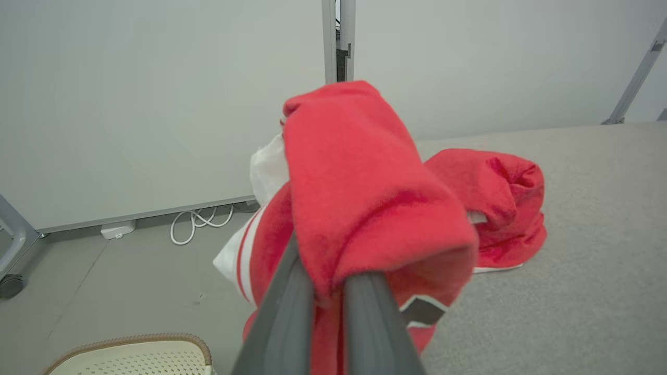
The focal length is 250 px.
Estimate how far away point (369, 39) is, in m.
0.621
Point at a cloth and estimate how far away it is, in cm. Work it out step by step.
Pixel: (494, 180)
Endpoints: (474, 150), (526, 260)
Apparent size = √((526 - 474)² + (260 - 150)²) = 122 px
Real size ≈ 12.5 cm
Distance = focal length × real size / apparent size = 250 × 12.5 / 122 = 25.6 cm
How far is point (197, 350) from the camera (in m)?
0.419
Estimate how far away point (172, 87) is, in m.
0.596
